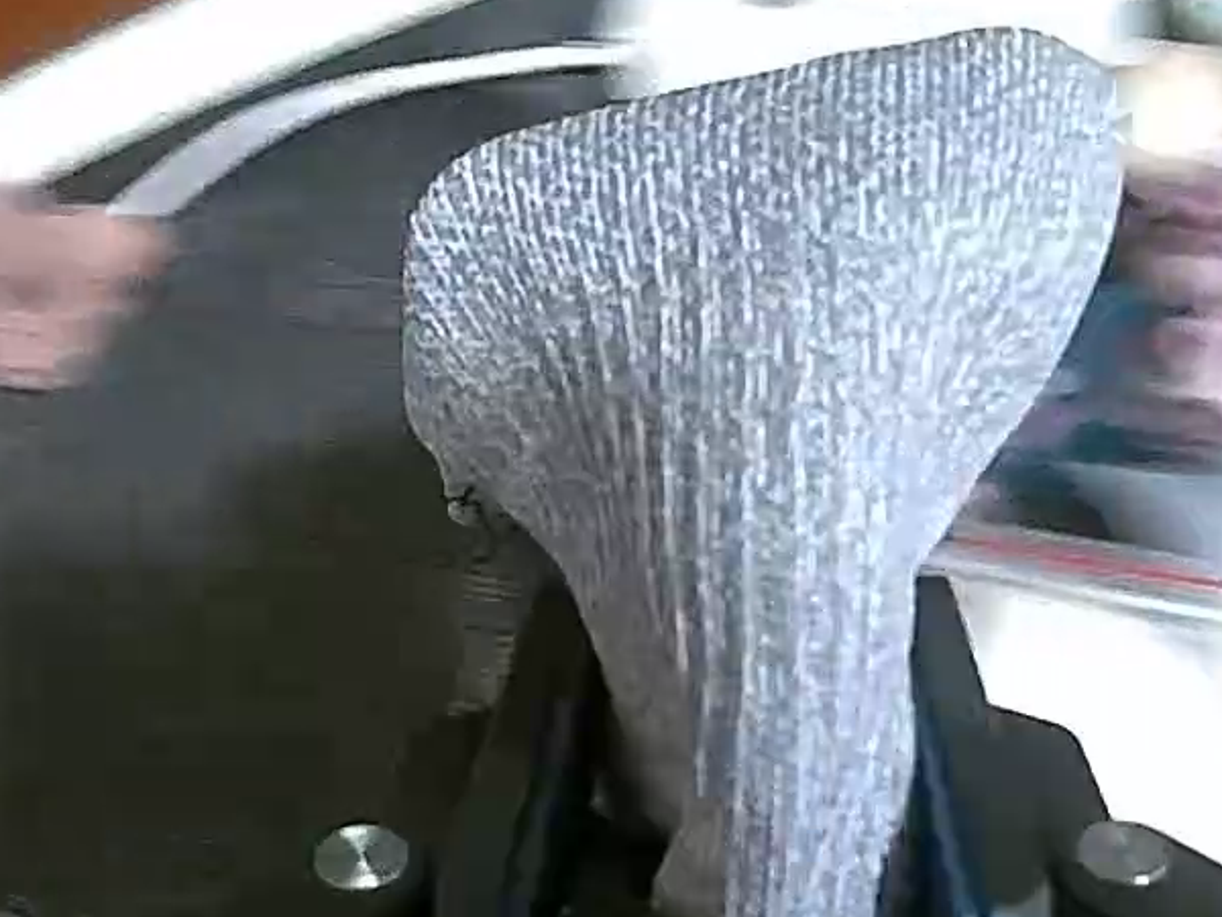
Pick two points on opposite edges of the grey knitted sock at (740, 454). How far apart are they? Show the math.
True size ≈ 5.1 cm
Edge pixels: (406, 348), (948, 521)
Size in the image = sqrt((948 - 406)^2 + (521 - 348)^2) = 569 px
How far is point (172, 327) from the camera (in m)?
0.421
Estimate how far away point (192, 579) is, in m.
0.327
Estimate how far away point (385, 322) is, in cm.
40.1
